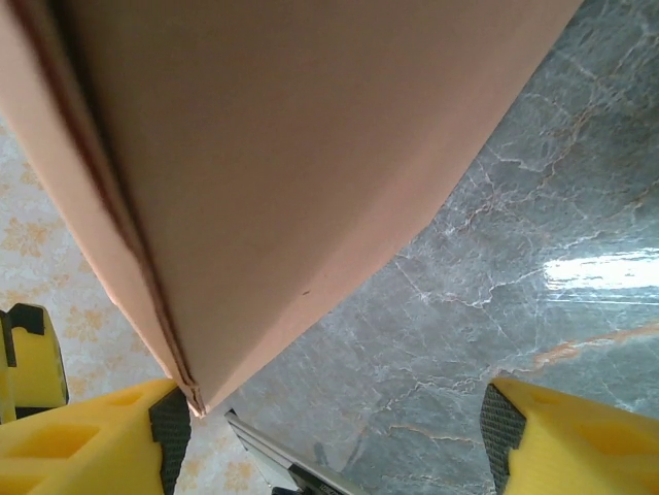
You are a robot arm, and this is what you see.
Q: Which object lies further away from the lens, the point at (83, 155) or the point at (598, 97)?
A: The point at (598, 97).
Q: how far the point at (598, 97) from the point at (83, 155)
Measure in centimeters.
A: 10.8cm.
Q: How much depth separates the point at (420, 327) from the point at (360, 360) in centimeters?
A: 5.7cm.
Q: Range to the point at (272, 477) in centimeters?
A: 63.5cm.
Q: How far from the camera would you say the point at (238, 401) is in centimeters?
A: 54.8cm.
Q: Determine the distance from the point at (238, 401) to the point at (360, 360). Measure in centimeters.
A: 36.7cm.
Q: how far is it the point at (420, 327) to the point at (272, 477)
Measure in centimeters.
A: 57.4cm.
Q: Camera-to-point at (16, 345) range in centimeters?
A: 22.2cm.
